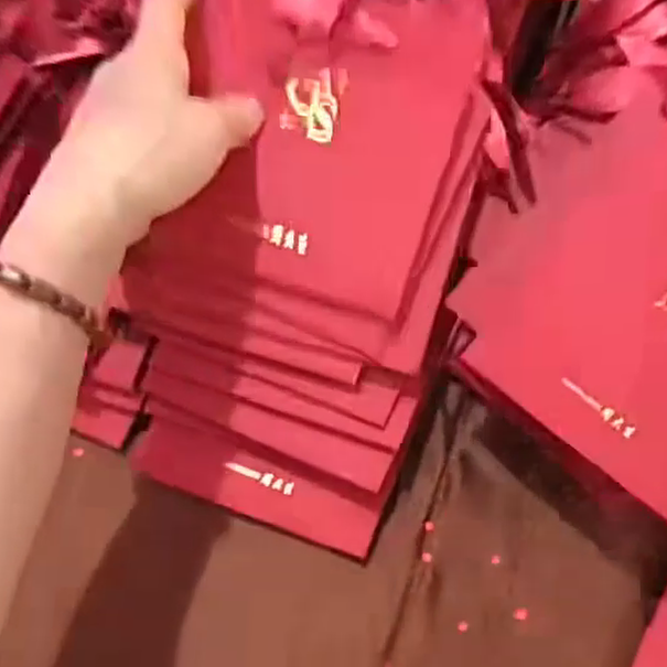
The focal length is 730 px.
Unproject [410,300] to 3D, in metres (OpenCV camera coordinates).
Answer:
(0.040, -0.014, 0.373)

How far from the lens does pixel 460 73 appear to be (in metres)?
0.377

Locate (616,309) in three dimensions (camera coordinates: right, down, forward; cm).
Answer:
(13.3, -1.0, 33.6)

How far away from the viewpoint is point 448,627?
1.248ft

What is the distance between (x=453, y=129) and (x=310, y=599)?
255 mm

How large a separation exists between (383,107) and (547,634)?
0.942 feet

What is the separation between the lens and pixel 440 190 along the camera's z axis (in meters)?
0.373

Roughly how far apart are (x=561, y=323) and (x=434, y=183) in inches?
3.63

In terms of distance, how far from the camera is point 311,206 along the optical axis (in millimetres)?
379

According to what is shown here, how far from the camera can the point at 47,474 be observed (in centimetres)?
29.4

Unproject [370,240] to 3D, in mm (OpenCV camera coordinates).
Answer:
(20, -42, 372)

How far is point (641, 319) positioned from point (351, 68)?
18.3 cm

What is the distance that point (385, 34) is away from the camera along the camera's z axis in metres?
0.381

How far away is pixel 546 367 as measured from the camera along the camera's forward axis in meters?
0.344

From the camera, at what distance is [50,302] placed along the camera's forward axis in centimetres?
28.1

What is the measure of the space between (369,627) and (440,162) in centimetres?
24.6

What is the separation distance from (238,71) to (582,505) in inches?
11.08

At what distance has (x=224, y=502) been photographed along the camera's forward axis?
1.328 ft
